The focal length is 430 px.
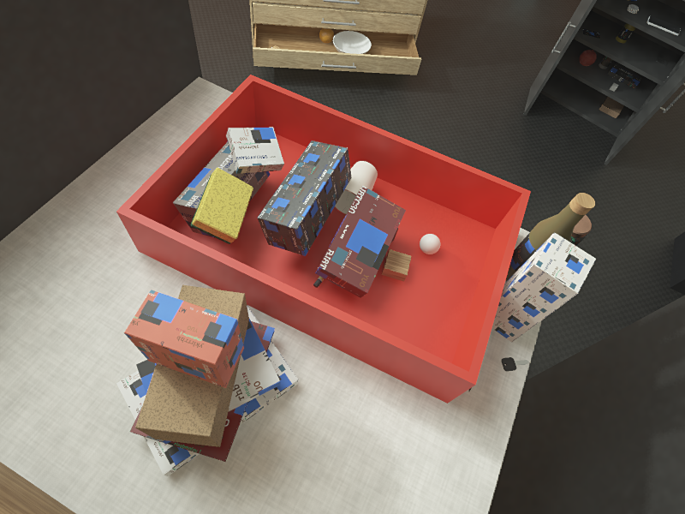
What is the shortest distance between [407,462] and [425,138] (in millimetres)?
1707

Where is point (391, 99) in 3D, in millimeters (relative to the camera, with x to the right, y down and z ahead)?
(252, -806, 2186)

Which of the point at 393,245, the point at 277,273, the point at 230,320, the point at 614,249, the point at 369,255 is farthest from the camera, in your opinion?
the point at 614,249

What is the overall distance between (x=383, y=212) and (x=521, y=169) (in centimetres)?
153.9

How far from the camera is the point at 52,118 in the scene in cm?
73.0

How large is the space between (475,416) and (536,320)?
0.603 ft

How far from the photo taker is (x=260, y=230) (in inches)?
32.31

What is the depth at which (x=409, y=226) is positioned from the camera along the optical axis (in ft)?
2.852

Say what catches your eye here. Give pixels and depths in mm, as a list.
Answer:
- block (396, 265): 787 mm
- box (187, 337): 451 mm

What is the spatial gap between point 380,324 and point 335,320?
14.5 centimetres

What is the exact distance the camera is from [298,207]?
0.688m

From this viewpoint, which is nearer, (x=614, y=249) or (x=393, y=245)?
(x=393, y=245)

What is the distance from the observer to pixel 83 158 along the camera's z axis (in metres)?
0.829

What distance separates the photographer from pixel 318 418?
0.662m

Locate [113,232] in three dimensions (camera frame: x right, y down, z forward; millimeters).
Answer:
(-421, -45, 784)

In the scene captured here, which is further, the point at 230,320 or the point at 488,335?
the point at 488,335

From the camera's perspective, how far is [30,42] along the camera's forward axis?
0.639 m

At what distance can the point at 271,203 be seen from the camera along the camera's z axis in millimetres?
700
